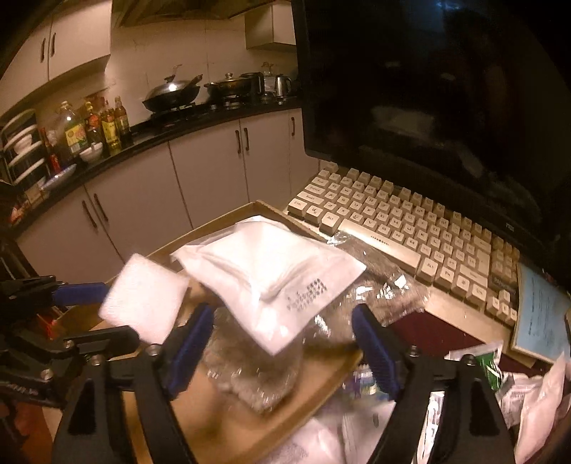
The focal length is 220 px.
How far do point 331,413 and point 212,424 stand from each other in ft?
0.290

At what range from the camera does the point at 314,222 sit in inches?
10.54

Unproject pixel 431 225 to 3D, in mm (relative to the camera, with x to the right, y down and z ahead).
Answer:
(190, -26, 229)

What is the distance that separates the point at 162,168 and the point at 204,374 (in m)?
0.854

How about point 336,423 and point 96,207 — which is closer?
point 336,423

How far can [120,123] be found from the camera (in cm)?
71.7

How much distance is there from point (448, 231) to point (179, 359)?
30.5 cm

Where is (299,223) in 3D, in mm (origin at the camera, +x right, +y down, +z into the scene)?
(20, -24, 232)

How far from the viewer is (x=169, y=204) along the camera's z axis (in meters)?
0.861

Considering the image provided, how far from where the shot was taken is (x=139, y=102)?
2.839ft

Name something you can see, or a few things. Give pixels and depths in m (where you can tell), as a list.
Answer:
- white plastic pouch (271, 271): 0.138 m
- crinkled clear bag (257, 368)

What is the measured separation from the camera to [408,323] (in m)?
0.181

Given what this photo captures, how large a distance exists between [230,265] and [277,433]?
4.91 inches

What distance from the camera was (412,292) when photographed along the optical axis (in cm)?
13.5

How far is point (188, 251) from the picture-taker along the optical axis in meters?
0.160

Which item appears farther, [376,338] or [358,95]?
[358,95]

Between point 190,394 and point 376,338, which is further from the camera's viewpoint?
point 190,394

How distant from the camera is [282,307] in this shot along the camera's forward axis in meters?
0.123
